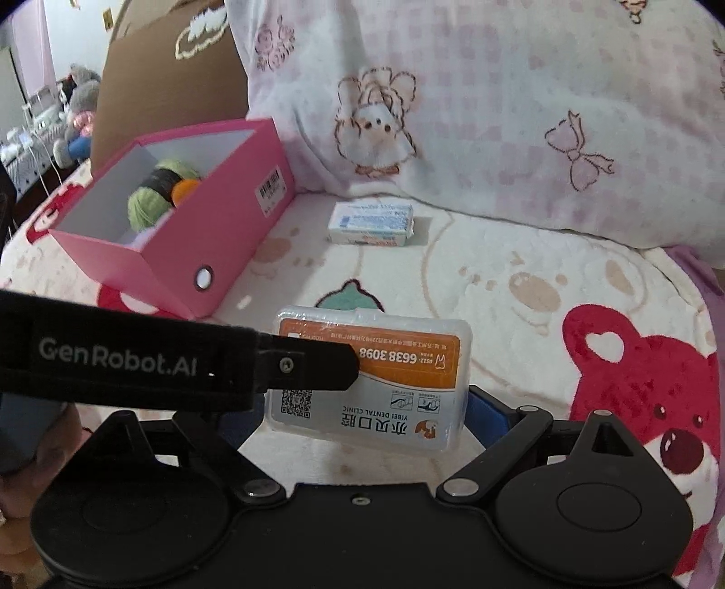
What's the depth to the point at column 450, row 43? 23.5 centimetres
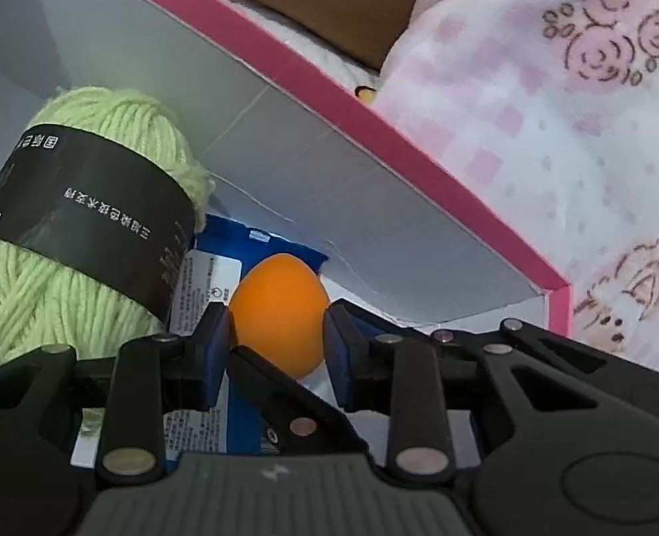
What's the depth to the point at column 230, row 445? 18.1 centimetres
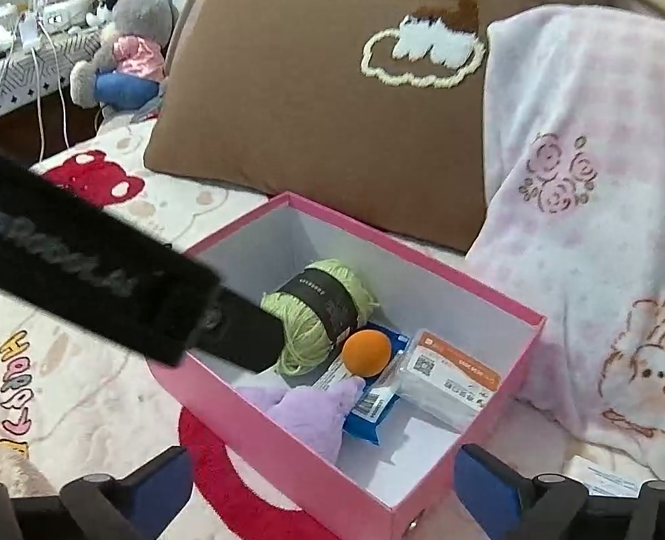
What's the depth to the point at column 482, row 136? 45.0 centimetres
